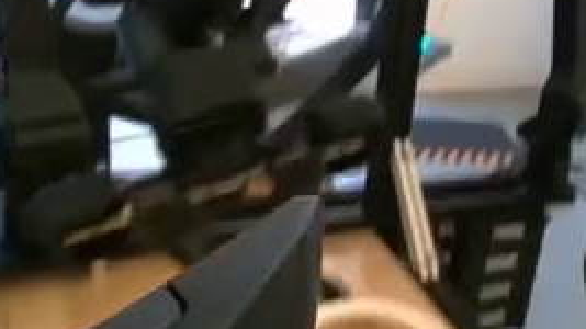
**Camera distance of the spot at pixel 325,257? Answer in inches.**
About 30 in

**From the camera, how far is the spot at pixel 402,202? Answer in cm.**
About 77 cm

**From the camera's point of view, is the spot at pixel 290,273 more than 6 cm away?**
Yep

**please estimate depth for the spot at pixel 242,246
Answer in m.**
About 0.09 m

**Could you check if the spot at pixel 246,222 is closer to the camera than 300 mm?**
Nope

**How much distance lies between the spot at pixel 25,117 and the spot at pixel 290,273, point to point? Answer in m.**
About 0.60 m

